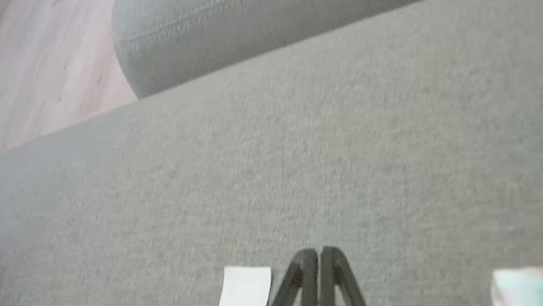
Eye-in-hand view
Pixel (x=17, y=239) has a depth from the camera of 29 centimetres.
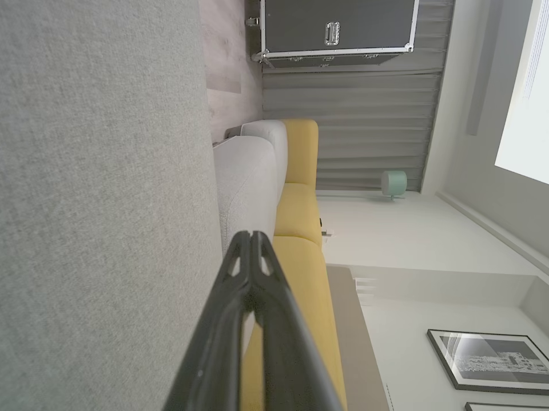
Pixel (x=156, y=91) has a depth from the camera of 20 centimetres.
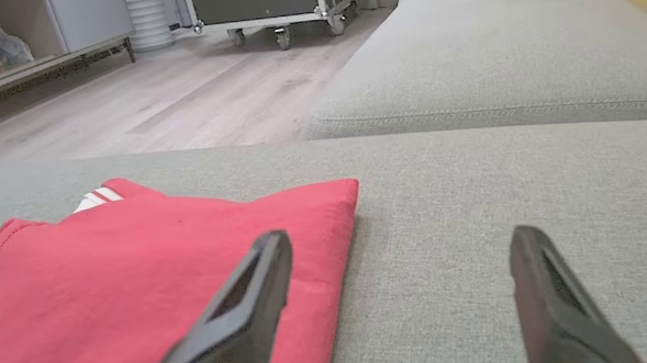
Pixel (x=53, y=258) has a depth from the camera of 30 centimetres.
